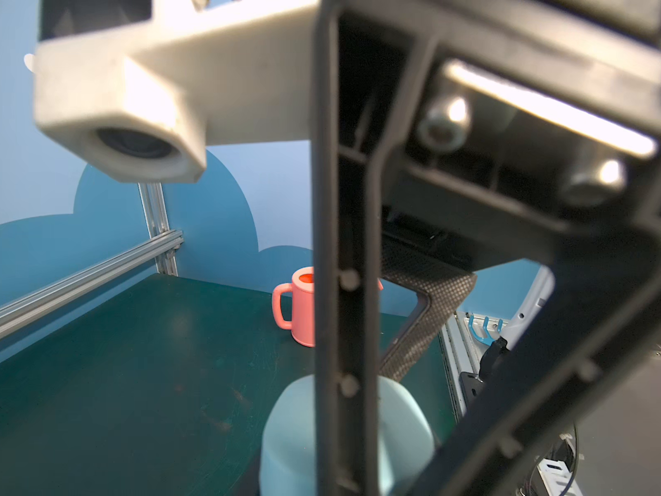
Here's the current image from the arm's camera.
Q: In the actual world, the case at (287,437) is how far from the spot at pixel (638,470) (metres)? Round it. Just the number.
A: 0.58
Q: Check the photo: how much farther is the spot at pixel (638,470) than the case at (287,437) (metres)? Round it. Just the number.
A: 0.28
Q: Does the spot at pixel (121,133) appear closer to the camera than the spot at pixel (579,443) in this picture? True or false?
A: true
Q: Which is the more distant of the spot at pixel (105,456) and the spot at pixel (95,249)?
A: spot at pixel (95,249)
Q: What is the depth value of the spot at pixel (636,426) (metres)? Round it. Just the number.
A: 0.41
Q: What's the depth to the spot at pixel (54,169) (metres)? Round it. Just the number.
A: 0.49
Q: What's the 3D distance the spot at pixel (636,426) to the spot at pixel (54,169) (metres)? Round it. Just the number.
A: 1.03
